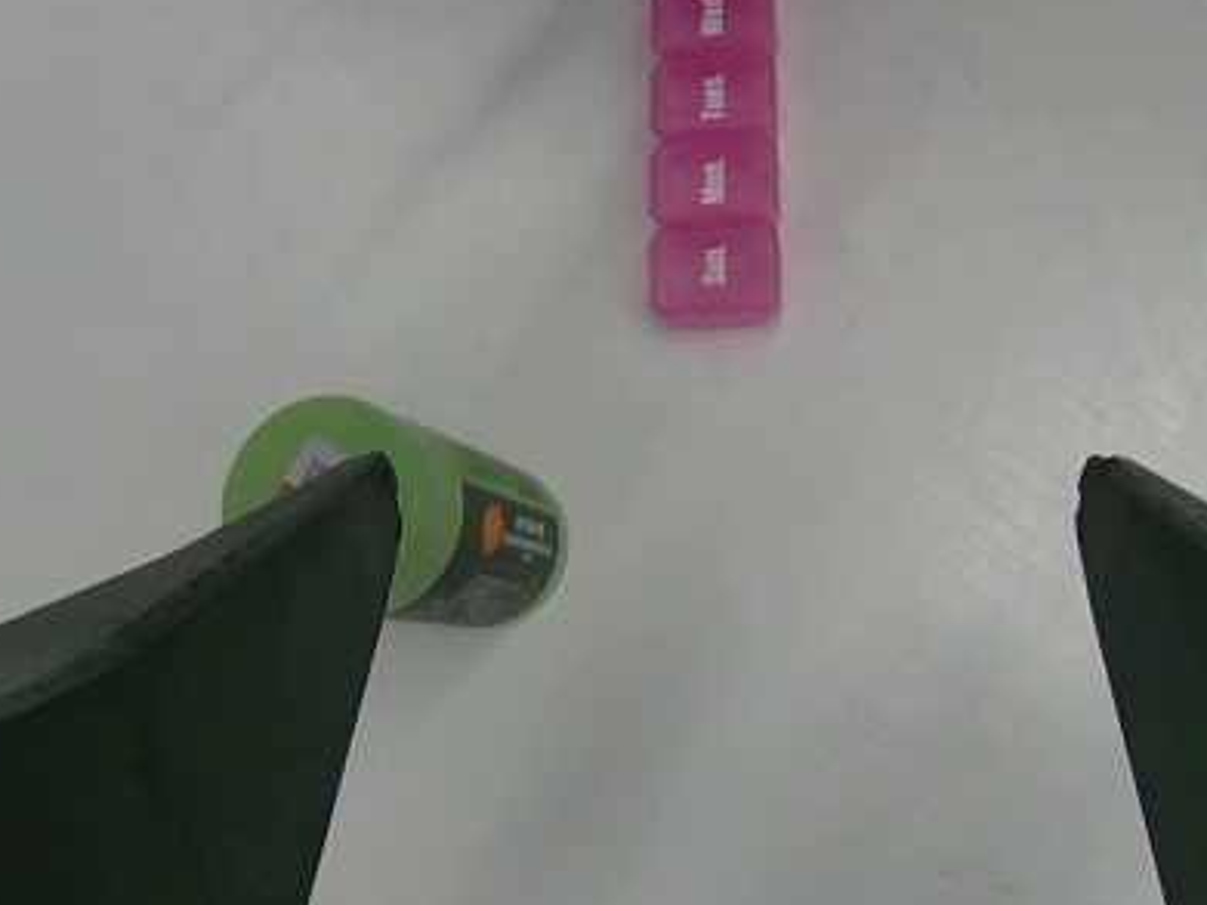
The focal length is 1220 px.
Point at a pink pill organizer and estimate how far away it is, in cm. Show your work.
Position in the image: (717, 180)
Opposite edges: (659, 58), (776, 58)
Size in the image = 776 - 659 = 117 px
Physical size ~ 3.6 cm
Distance = focal length * physical size / size in the image = 1220 * 3.6 / 117 = 37.5 cm
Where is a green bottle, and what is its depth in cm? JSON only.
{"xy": [483, 542], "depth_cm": 30.2}
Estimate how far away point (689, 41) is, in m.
0.377
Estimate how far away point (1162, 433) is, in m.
0.343
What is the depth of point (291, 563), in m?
0.117
